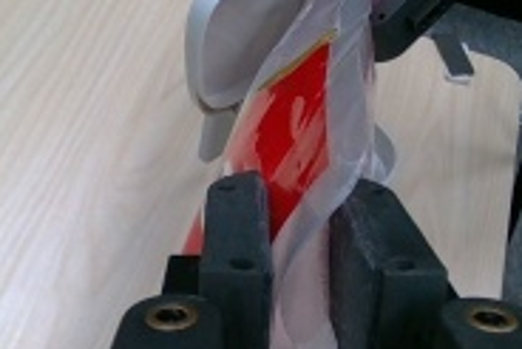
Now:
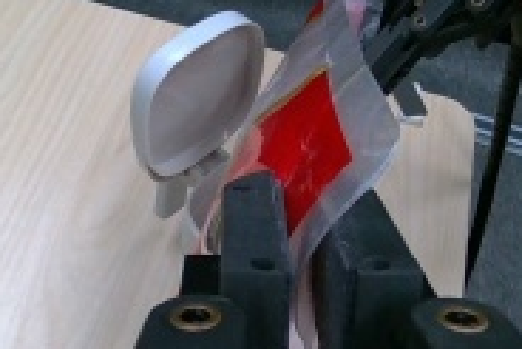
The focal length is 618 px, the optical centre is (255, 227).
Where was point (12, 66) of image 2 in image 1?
[60, 12]
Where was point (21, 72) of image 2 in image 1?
[68, 18]
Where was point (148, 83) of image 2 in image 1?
[203, 8]
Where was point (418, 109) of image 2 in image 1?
[464, 68]
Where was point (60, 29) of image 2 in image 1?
out of view
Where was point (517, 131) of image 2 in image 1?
out of view
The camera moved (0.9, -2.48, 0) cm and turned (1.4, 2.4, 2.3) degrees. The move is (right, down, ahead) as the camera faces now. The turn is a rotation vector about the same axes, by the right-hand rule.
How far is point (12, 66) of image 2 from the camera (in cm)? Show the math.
Same point in image 1: (60, 12)
Lens distortion: small
Corrected for the turn = (60, 12) rotated by (-1.4, -2.4, -2.3) degrees = (25, 34)
Shift in y = 34 − 66 = -32 px
Pixels from centre = 34 − 227 = -193 px
Depth = (focal length × move down − pixels from centre × move ahead) ÷ shift = (618 × (-2.48) − (-193) × 0) ÷ (-32) = (-1532.64 − 0) ÷ (-32) = -1532.64 ÷ (-32) = 47.9 cm
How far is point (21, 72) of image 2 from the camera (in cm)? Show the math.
Same point in image 1: (68, 18)
Lens distortion: small
Corrected for the turn = (68, 18) rotated by (-1.4, -2.4, -2.3) degrees = (33, 40)
Shift in y = 40 − 72 = -32 px
Pixels from centre = 40 − 227 = -187 px
Depth = (focal length × move down − pixels from centre × move ahead) ÷ shift = (618 × (-2.48) − (-187) × 0) ÷ (-32) = (-1532.64 − 0) ÷ (-32) = -1532.64 ÷ (-32) = 47.9 cm
